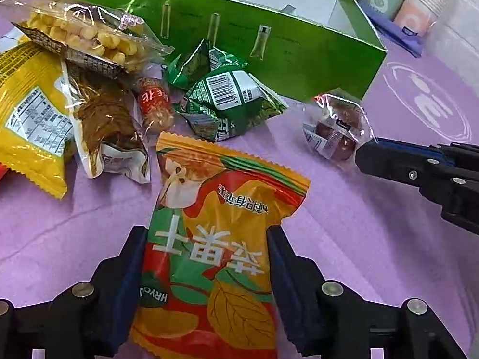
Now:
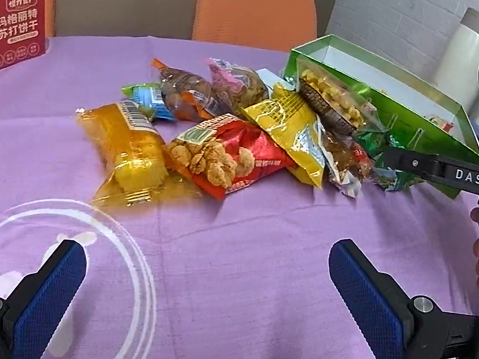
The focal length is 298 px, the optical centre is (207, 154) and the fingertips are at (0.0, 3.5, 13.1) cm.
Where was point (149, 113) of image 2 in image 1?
out of view
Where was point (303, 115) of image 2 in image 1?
[22, 79]
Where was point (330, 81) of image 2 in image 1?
[58, 9]
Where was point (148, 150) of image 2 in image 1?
out of view
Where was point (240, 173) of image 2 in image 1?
out of view
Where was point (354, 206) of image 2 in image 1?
[148, 193]
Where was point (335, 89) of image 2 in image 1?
[63, 18]
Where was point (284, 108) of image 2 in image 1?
out of view
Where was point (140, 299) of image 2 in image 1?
out of view
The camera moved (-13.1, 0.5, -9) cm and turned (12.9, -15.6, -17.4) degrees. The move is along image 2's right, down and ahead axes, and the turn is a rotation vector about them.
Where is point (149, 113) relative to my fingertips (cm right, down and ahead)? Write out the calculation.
Same point in image 1: out of view, so can't triangulate
Depth ≈ 26.5 cm
Right of the camera = (x - centre x) · depth / focal length = (149 - 207) · 26.5 / 298 = -5.2 cm
Down from the camera = (y - centre y) · depth / focal length = (113 - 154) · 26.5 / 298 = -3.6 cm
Offset = (right, down, depth) - fingertips = (-5.2, -3.6, 26.5) - (0.0, 3.5, 13.1) = (-5.2, -7.1, 13.4) cm
Between the fingers? no
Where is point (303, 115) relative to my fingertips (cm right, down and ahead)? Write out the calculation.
Same point in image 1: (22, 79)
Lens distortion: too large to triangulate
Depth ≈ 25.2 cm
Right of the camera ≈ 8.5 cm
Down from the camera ≈ -3.5 cm
Offset = (right, down, depth) - fingertips = (8.5, -3.5, 25.2) - (0.0, 3.5, 13.1) = (8.5, -7.0, 12.1) cm
Between the fingers? no
